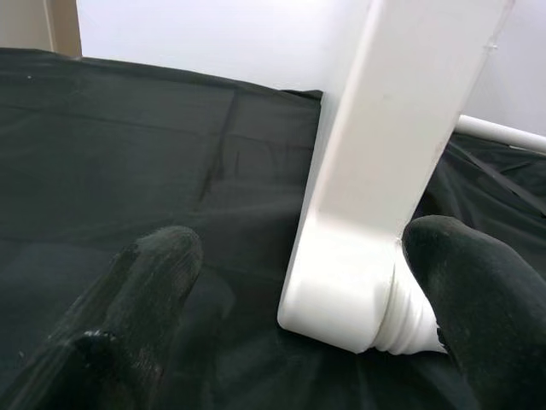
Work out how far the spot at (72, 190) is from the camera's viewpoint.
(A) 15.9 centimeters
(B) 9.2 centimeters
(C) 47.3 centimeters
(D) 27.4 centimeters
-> D
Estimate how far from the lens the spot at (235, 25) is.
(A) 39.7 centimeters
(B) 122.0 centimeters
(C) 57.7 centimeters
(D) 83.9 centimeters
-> C
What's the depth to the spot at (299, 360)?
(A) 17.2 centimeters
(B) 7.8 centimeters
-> A
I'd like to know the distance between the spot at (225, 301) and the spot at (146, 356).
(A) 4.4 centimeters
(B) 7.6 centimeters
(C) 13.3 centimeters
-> C
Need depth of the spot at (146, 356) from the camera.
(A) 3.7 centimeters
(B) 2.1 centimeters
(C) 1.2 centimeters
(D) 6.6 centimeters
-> D
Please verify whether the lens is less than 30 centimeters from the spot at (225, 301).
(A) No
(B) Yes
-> B
